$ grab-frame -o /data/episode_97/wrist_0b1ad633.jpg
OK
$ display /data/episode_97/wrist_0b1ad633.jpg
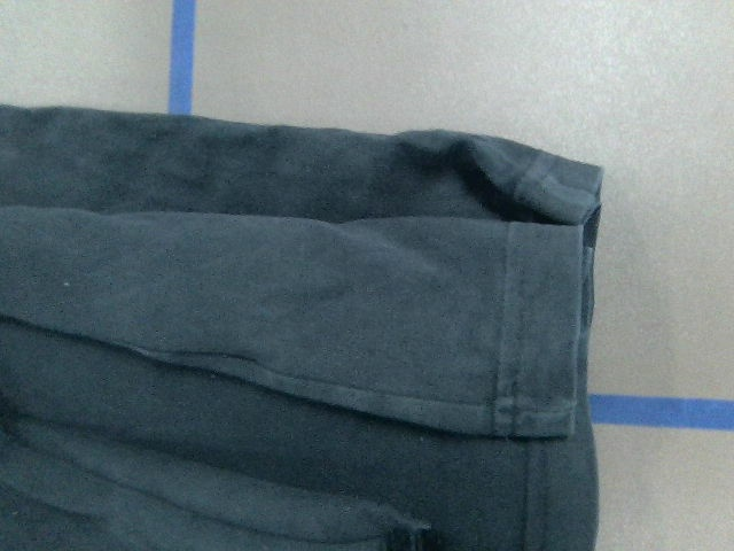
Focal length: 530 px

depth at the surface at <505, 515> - 6.7 inches.
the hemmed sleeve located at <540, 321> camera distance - 6.7 inches.
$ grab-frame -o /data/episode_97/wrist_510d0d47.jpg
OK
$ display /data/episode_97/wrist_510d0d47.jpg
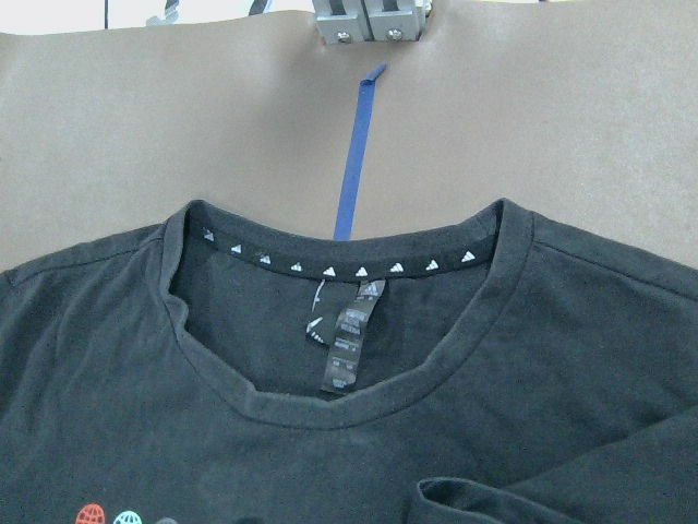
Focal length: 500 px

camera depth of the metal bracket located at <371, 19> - 11.9 inches.
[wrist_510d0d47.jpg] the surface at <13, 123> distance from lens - 15.1 inches.
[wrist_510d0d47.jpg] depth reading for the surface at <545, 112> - 11.1 inches.
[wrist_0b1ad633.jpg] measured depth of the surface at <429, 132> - 7.4 inches.
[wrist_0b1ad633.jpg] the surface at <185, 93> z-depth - 8.3 inches.
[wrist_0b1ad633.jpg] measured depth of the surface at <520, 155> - 7.1 inches.
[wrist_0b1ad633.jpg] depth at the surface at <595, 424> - 7.1 inches.
